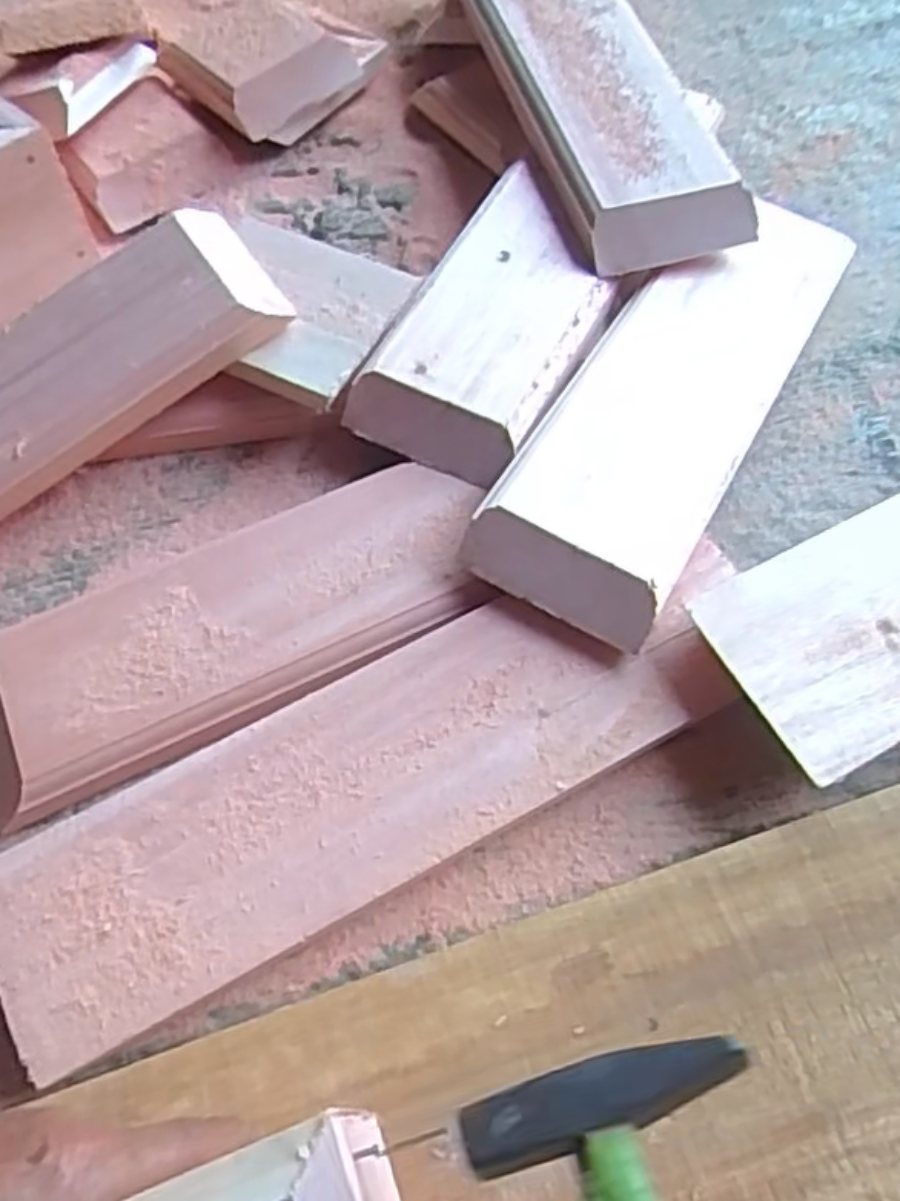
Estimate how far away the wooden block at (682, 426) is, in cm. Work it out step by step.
Endpoints: (771, 203), (545, 613)
Physical size ≈ 28.2 cm
Apparent size = √((771 - 545)² + (613 - 203)²) = 468 px
Focal length ≈ 950 px
Depth = focal length · physical size / apparent size = 950 · 28.2 / 468 = 57.2 cm
